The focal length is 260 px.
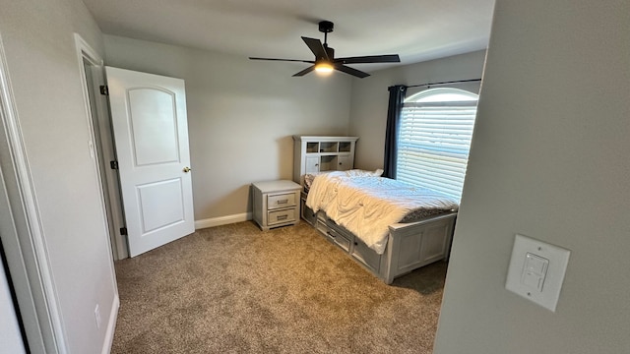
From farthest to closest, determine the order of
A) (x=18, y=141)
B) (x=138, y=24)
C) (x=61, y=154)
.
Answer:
(x=138, y=24) > (x=61, y=154) > (x=18, y=141)

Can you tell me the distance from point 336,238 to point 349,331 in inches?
52.8

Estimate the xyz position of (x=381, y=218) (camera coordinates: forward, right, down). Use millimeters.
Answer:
(2520, 646, 407)

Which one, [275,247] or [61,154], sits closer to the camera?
[61,154]

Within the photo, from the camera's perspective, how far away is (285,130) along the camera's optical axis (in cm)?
398

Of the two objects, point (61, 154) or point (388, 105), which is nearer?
point (61, 154)

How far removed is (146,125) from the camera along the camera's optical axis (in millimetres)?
2746

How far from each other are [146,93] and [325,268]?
2.62 metres

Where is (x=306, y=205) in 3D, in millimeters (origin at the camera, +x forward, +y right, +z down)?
(3744, -121, 405)

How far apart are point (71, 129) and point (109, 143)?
1355mm

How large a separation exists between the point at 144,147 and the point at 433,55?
11.2 feet

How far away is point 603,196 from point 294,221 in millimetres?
3473

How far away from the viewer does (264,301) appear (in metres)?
2.21

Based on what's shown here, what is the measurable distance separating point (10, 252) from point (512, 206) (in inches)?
61.7

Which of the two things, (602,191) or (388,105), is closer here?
(602,191)

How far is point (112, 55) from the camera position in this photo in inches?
106

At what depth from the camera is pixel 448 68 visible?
3084 millimetres

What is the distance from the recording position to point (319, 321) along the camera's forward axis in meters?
2.02

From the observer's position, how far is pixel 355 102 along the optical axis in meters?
4.40

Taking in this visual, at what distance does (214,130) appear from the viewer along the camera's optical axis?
11.3 feet

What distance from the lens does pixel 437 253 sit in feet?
9.27

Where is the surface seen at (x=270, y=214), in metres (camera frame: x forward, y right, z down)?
(3.56, -0.62, 0.52)

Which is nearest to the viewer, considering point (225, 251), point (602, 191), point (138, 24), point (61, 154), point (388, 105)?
point (602, 191)
